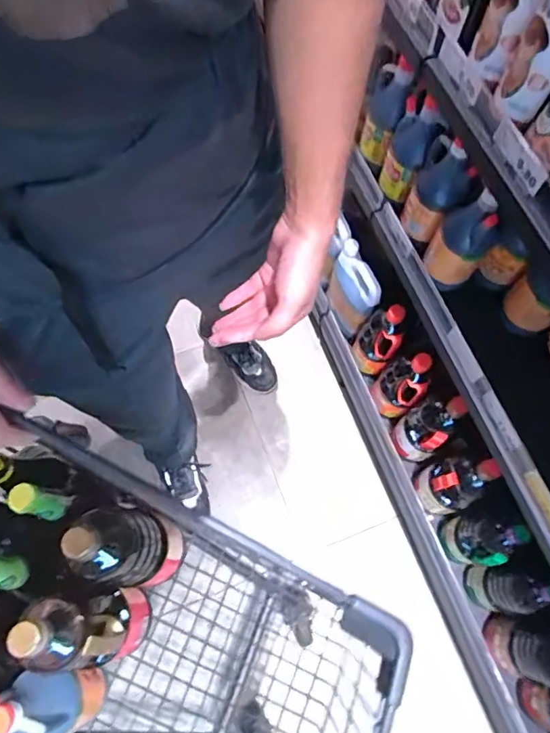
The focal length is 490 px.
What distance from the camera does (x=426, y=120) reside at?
29.68 inches

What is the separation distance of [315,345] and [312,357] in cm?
3.5

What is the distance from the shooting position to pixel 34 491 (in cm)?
54.9

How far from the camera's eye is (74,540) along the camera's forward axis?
0.522 metres

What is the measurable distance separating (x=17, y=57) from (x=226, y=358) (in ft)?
3.473

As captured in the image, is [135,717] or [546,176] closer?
[546,176]

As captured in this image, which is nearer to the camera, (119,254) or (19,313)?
(119,254)

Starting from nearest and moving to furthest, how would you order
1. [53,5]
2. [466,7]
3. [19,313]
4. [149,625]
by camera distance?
[53,5] → [19,313] → [466,7] → [149,625]

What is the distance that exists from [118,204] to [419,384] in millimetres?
743

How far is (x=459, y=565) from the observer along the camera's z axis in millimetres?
1028

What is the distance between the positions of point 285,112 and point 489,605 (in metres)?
0.978

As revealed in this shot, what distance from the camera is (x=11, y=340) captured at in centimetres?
49.0

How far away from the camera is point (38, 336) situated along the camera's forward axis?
49.2 cm

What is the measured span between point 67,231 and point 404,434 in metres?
0.876

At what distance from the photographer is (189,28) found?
0.866ft

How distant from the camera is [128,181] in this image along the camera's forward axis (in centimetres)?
35.0

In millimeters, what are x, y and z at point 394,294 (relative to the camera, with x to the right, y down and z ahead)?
(240, -146, 996)

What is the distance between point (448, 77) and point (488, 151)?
0.368 feet

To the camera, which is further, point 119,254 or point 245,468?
point 245,468

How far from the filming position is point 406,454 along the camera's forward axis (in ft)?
3.542

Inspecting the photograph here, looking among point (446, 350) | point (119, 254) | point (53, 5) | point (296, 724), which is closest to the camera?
point (53, 5)

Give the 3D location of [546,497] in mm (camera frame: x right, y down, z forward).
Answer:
(386, 185, 702)

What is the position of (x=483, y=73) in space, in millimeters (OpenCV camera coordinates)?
(235, -331, 559)
